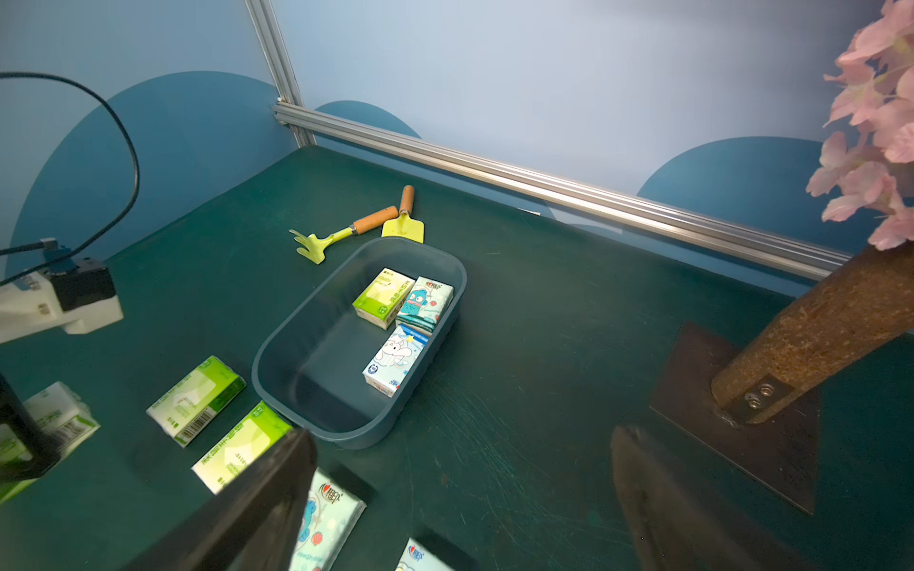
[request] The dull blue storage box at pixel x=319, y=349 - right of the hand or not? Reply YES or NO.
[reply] NO
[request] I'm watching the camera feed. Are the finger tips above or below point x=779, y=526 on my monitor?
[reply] above
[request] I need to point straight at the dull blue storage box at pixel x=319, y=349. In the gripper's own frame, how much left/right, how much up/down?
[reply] left by 18.1 cm; down by 18.3 cm
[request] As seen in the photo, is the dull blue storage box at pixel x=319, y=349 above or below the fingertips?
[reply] above
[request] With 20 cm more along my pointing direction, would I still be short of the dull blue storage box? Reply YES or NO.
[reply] YES
